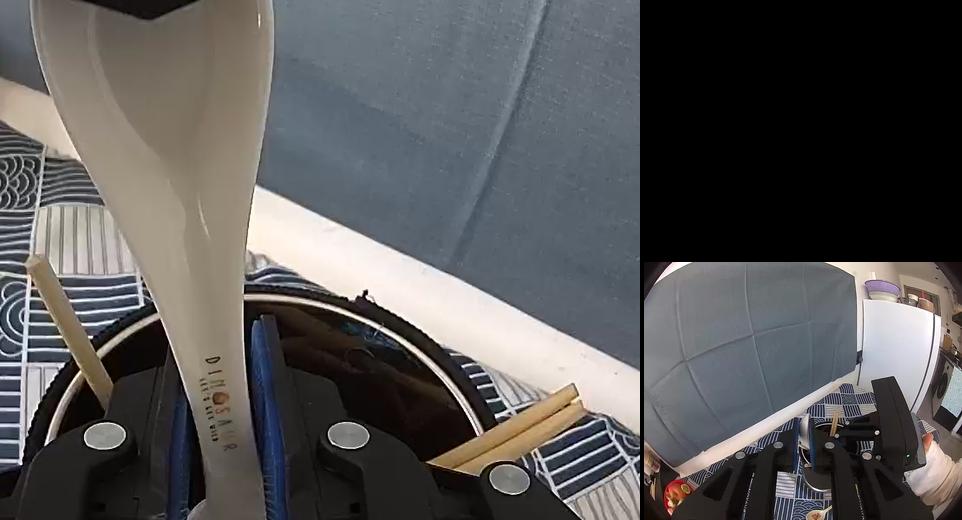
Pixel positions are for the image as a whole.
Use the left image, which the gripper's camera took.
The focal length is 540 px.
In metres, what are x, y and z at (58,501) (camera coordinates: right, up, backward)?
(-0.033, -0.034, -0.061)

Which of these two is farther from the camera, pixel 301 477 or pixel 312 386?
pixel 312 386

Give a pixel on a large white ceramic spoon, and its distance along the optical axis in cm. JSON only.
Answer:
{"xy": [168, 110], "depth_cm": 7.4}

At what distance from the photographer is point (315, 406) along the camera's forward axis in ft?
0.30

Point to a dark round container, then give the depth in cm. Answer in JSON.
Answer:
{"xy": [442, 371], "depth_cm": 13.3}

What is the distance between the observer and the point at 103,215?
37.7 centimetres

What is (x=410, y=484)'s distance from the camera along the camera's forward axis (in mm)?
73

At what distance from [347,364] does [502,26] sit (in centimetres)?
25.1

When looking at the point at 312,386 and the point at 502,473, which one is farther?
the point at 312,386

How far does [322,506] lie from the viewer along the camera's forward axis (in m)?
0.07

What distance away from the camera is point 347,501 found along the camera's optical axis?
0.07 meters

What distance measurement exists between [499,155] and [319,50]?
0.473 feet

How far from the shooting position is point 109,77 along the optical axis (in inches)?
2.73

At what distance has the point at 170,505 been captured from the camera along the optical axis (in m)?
0.07

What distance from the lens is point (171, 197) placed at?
80mm

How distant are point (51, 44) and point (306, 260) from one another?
1.097 feet

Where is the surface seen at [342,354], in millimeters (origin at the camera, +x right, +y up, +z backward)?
(6, -25, -141)

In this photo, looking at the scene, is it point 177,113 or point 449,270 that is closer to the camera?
point 177,113

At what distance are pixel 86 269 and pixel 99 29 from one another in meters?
0.30
